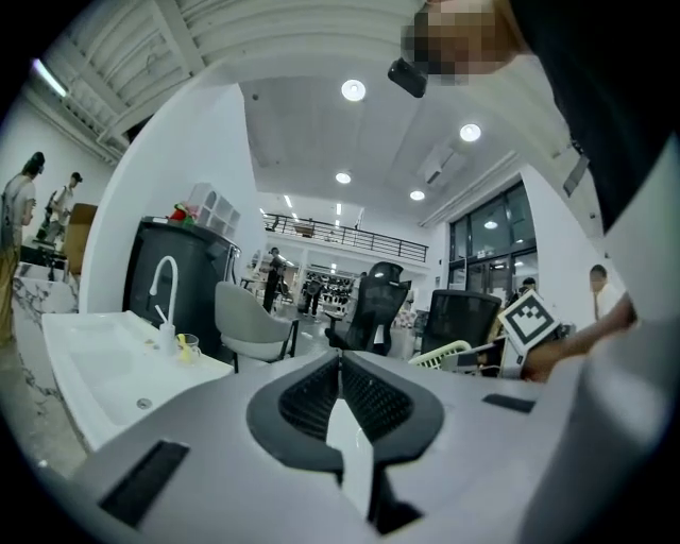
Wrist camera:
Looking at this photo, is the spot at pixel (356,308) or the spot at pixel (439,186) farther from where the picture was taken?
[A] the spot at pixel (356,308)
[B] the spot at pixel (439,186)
B
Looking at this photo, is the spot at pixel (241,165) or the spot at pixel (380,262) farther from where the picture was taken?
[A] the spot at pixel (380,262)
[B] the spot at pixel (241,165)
B
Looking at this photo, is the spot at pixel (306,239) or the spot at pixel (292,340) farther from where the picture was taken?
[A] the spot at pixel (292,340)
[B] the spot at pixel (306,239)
B
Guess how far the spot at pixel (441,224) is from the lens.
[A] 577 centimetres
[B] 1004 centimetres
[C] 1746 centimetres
A
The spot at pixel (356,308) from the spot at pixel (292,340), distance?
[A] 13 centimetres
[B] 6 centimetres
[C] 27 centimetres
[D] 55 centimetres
D
